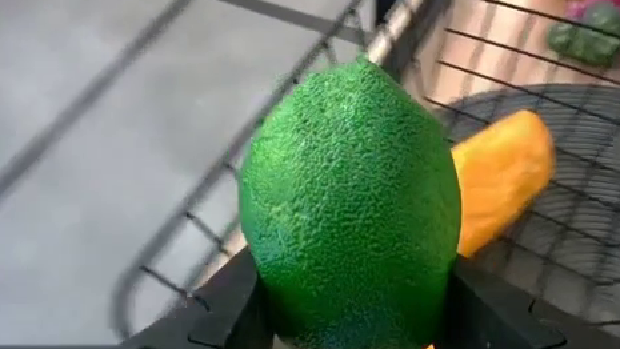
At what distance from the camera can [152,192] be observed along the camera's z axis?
1413mm

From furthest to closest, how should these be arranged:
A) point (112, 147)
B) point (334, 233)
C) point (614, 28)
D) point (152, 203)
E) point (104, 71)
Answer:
point (104, 71)
point (112, 147)
point (152, 203)
point (614, 28)
point (334, 233)

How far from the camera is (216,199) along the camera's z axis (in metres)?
1.365

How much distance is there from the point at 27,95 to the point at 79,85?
221 millimetres

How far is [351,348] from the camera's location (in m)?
0.084

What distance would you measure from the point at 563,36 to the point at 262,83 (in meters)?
1.317

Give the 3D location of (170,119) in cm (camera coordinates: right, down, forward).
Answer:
(-50.3, -19.8, 156.8)

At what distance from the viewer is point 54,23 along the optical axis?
1.972 m

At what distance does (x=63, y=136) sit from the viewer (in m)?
1.604

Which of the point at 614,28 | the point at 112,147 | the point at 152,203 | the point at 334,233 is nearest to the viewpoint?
the point at 334,233

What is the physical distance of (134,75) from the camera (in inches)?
67.45

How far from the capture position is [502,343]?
0.221 ft

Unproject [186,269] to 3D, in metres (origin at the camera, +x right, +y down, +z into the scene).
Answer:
(-0.361, 0.279, 1.257)

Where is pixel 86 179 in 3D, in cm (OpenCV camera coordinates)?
(-76.6, 1.7, 148.4)

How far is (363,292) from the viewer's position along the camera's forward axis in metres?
0.079

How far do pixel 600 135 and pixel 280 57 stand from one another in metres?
1.424

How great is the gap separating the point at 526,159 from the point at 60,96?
1861mm

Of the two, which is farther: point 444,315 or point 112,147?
point 112,147

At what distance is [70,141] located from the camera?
1.583m

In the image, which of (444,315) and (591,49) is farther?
(591,49)

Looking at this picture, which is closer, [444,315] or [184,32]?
[444,315]

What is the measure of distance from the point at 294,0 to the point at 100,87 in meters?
0.847
